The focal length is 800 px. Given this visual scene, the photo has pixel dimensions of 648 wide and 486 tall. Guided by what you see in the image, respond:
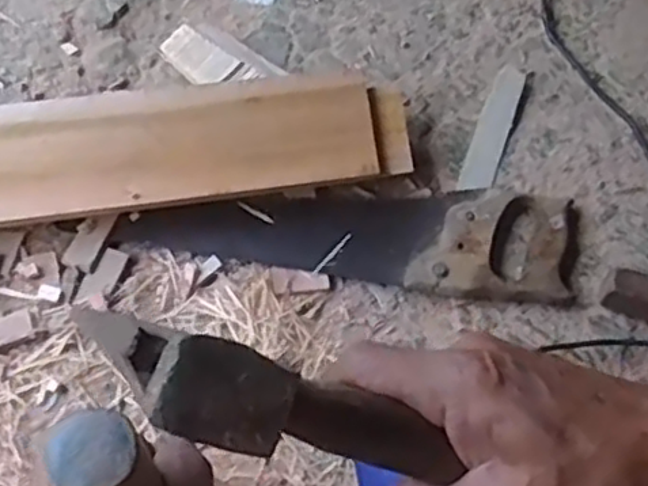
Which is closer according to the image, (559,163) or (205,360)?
(205,360)

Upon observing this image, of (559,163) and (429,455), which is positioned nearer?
(429,455)

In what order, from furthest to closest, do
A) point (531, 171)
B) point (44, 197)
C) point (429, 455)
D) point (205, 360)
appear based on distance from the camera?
point (531, 171), point (44, 197), point (429, 455), point (205, 360)

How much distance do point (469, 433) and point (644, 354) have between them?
549 millimetres

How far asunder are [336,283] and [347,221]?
6.6 cm

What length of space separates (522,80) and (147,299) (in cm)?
47.3

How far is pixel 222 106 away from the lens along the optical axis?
0.799m

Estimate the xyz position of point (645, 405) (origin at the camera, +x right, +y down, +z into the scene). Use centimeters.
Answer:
(12.5, 6.2, 30.3)

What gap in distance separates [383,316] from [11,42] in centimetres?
52.2

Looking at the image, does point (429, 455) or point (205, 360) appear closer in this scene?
point (205, 360)

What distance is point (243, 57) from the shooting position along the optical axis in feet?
2.884

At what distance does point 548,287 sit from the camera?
2.583 feet

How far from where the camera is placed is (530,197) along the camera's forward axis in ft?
2.743

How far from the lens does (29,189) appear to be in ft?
2.547

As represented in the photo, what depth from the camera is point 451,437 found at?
301mm

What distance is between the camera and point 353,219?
0.828 m

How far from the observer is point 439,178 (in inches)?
33.53

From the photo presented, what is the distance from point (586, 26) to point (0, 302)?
0.709 metres

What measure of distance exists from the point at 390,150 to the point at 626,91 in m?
0.297

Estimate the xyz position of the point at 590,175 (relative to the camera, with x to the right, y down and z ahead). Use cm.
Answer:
(29.0, -7.3, 85.3)

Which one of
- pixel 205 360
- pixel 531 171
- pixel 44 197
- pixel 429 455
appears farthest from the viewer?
pixel 531 171

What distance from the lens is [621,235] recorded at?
2.713 ft

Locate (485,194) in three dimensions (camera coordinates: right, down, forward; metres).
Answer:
(0.172, -0.051, 0.835)
